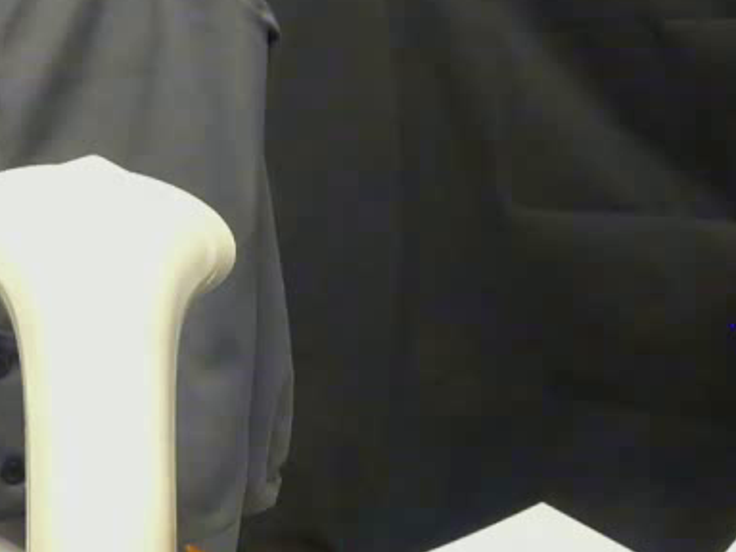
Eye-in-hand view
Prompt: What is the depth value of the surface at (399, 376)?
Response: Looks like 131.8cm.

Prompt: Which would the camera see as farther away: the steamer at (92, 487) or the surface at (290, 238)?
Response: The surface at (290, 238) sits farther back.

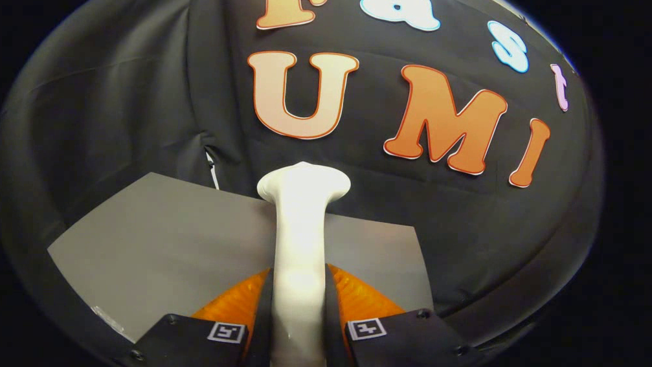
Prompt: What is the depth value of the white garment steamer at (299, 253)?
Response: Looks like 12.7cm.

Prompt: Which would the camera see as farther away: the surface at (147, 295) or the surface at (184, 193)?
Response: The surface at (184, 193) sits farther back.

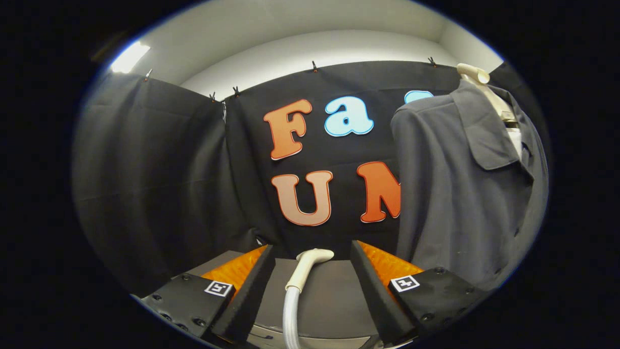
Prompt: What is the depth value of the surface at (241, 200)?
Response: Looks like 90.7cm.

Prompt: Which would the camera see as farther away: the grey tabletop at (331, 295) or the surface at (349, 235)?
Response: The surface at (349, 235) sits farther back.

